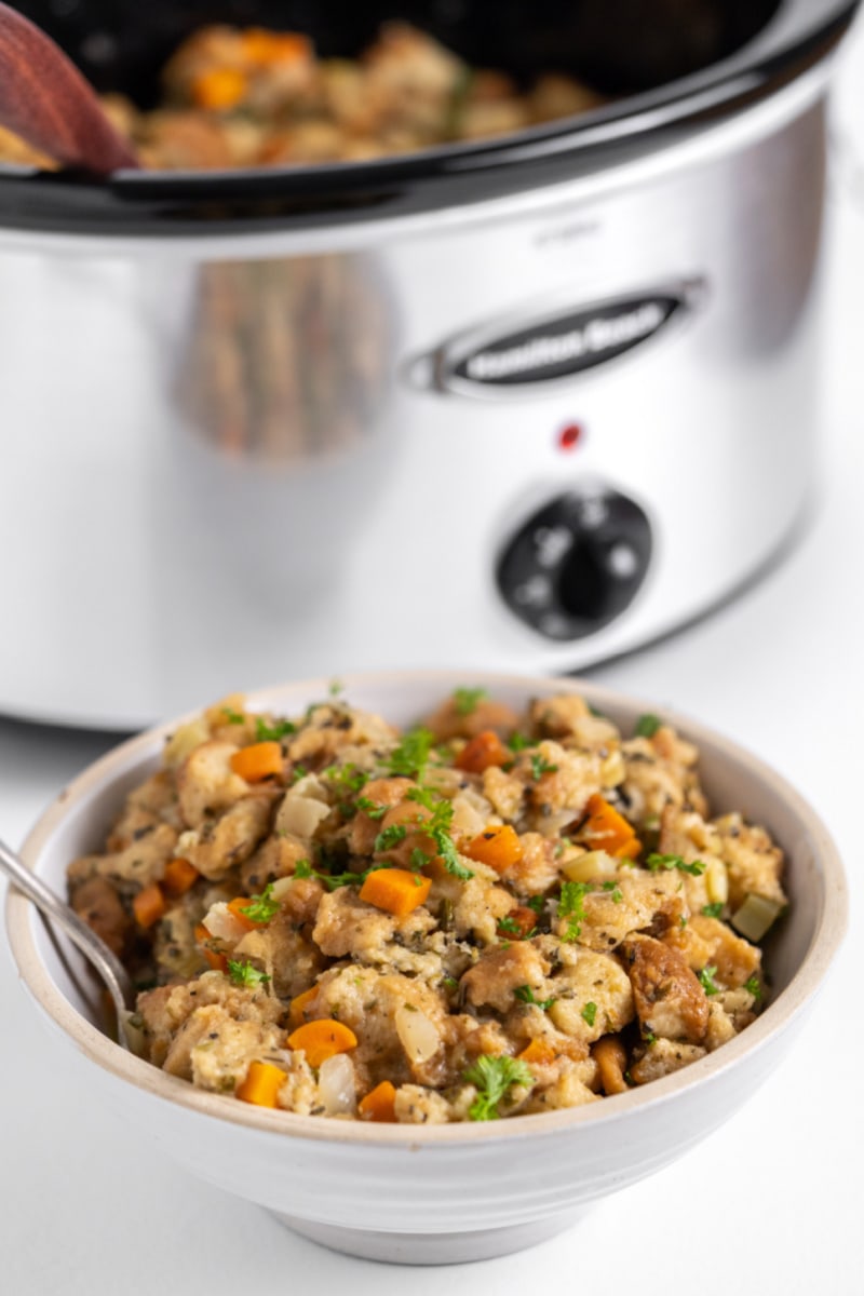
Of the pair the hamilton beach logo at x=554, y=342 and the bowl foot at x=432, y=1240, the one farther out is the hamilton beach logo.
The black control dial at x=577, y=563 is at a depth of 67.4 centimetres.
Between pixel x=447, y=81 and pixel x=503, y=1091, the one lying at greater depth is pixel x=447, y=81.
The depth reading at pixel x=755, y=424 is 70.2 centimetres.
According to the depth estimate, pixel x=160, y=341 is 61.6 centimetres from the camera.
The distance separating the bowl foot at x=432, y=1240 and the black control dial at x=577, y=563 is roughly 21.1 centimetres.
